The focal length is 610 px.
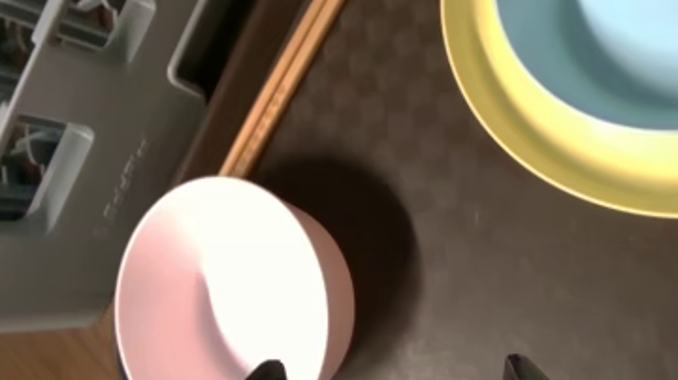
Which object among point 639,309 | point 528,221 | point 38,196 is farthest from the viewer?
point 38,196

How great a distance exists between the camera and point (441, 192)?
0.273 metres

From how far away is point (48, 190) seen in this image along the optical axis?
1.013ft

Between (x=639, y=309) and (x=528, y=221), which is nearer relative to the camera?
(x=639, y=309)

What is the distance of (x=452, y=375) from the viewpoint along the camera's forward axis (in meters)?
0.264

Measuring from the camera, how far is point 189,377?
302mm

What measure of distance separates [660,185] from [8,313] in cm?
31.2

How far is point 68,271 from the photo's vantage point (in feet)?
1.093

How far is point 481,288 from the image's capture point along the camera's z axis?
0.261m

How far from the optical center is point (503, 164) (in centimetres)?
26.0

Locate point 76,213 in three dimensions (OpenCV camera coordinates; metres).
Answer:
(-0.132, 0.012, 0.318)

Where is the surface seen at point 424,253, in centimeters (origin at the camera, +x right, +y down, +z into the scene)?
(3.9, 2.9, 27.5)

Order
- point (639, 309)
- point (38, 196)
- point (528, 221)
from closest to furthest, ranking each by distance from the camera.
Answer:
point (639, 309), point (528, 221), point (38, 196)

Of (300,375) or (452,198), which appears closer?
(452,198)

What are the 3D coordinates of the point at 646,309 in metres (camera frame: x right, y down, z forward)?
(0.120, 0.046, 0.228)

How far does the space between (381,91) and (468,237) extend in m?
0.082

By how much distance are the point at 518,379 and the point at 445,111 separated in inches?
8.09

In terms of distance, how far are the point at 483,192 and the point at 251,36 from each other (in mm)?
147

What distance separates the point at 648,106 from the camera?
0.727 feet

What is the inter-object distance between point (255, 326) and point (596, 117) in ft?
0.639

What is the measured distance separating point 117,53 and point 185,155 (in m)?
0.073

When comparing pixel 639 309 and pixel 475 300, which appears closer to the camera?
pixel 639 309

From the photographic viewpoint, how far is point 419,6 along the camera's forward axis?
0.934 feet
